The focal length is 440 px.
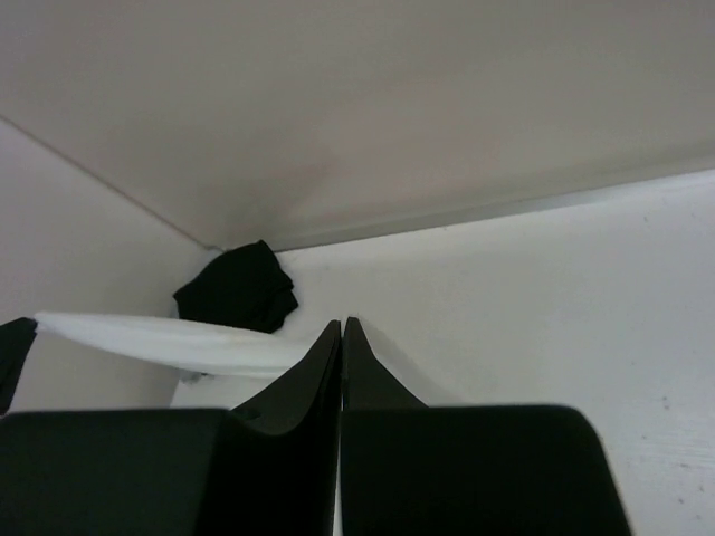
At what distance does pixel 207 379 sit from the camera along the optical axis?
0.780 meters

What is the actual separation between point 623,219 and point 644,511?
309 mm

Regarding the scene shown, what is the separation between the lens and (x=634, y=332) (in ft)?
1.490

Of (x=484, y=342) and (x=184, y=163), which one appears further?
(x=184, y=163)

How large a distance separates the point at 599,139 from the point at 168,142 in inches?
22.64

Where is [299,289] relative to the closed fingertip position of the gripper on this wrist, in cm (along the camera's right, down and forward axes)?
(-9.7, 1.1, 60.4)

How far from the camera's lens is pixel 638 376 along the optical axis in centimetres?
43.4

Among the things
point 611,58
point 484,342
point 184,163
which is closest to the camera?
point 611,58

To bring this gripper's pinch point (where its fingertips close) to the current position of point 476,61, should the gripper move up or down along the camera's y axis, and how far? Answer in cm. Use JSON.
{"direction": "up", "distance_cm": 22.6}

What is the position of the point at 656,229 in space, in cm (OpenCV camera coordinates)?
(33.3, -4.8, 48.8)

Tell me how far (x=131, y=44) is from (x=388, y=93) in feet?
0.959

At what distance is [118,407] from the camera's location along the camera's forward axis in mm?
808

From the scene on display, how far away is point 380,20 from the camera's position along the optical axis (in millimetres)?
407

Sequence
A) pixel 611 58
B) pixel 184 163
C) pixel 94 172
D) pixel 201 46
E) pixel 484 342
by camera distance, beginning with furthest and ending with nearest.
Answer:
pixel 94 172
pixel 184 163
pixel 484 342
pixel 201 46
pixel 611 58

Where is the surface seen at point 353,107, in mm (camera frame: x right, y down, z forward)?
(-7, -193, 515)

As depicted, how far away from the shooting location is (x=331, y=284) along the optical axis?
0.719m

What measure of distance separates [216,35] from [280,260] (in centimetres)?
42.8

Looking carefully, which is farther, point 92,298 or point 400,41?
point 92,298

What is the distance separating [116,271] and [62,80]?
36.7 cm

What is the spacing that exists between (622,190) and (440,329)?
0.919 feet

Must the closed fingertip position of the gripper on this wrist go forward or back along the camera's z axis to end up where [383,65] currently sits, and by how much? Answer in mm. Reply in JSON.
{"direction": "forward", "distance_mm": 303}

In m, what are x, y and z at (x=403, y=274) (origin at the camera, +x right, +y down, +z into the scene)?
(0.065, 0.003, 0.649)

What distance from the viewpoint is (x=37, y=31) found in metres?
0.496

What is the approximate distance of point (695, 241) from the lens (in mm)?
461

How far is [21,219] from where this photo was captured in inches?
27.41

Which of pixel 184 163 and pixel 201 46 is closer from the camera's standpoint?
pixel 201 46

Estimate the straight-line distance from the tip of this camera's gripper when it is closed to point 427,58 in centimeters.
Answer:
37.6
